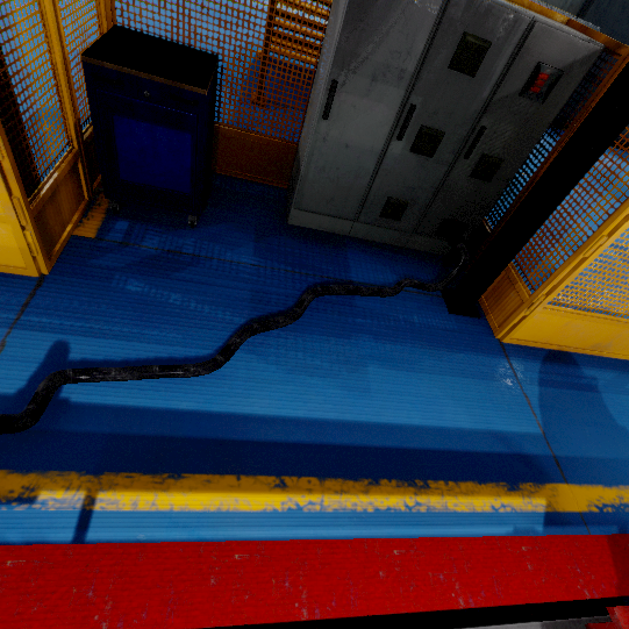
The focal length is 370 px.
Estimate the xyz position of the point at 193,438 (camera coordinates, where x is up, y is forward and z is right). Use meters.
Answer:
(-0.77, 2.28, -0.74)

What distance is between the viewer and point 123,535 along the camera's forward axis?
6.15 ft

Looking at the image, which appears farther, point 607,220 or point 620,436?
point 620,436

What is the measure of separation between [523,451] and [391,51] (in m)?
3.28

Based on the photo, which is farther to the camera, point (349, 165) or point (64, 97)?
point (349, 165)

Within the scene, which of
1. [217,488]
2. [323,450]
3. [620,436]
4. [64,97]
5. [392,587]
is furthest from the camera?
[620,436]

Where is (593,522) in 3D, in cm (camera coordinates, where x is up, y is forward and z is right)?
(-152, 262, 203)

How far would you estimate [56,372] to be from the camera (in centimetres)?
223

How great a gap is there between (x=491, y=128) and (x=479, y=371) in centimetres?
219

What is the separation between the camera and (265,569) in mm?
1423

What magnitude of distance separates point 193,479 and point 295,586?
3.14ft

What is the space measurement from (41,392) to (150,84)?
7.08 feet

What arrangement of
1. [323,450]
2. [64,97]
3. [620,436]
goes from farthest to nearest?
[620,436] > [64,97] > [323,450]

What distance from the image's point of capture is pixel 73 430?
2.14 metres

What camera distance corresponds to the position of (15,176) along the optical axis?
7.40 ft

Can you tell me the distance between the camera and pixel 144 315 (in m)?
2.79

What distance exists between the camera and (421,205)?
3.93m

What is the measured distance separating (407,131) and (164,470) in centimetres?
328

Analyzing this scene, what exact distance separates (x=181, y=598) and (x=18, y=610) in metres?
0.50

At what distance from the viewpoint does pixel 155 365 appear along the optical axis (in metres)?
2.46

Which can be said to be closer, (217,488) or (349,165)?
(217,488)

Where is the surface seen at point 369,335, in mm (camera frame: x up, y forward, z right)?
(-189, 3269, 485)

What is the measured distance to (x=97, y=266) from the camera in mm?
2972
